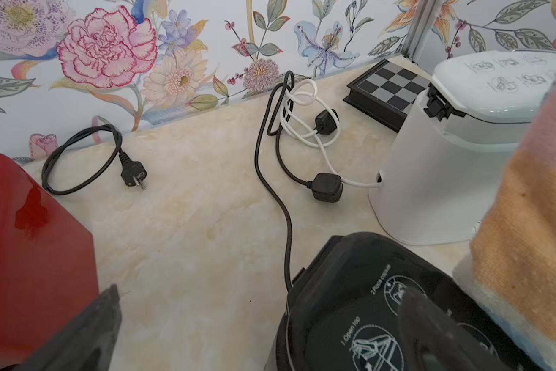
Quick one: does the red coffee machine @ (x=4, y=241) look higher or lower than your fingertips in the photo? Higher
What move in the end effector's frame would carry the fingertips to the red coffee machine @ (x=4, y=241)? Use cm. Left by 21.9 cm, down by 9.0 cm, forward by 11.9 cm
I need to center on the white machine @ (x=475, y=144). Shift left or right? Right
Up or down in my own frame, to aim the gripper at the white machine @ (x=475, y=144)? Down
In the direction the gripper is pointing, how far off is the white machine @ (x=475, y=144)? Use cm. 20.0 cm
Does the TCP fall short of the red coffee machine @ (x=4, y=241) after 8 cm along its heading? Yes
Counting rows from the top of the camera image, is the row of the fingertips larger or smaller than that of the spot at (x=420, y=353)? Smaller
